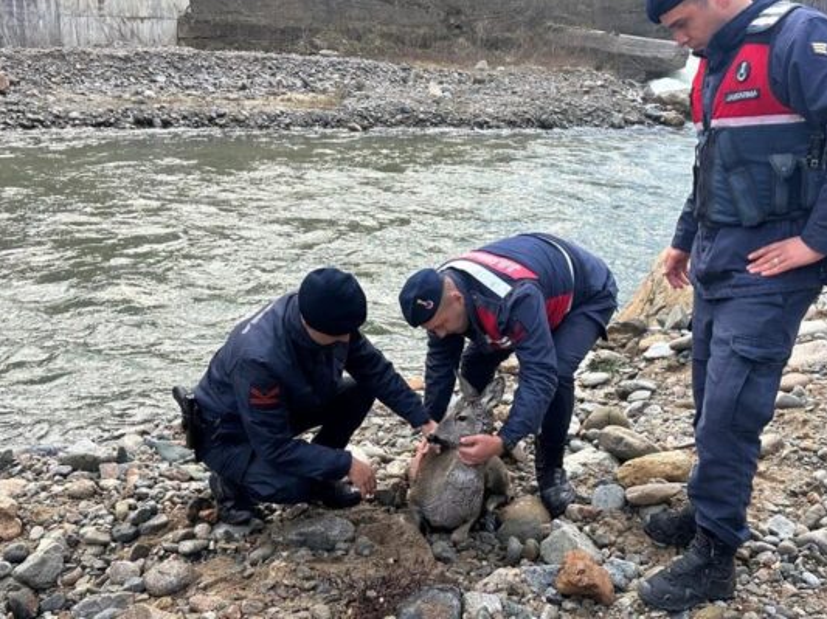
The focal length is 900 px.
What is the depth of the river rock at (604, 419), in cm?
503.5
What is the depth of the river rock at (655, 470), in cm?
418.4
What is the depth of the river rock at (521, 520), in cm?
384.4
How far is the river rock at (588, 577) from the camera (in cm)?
330.5
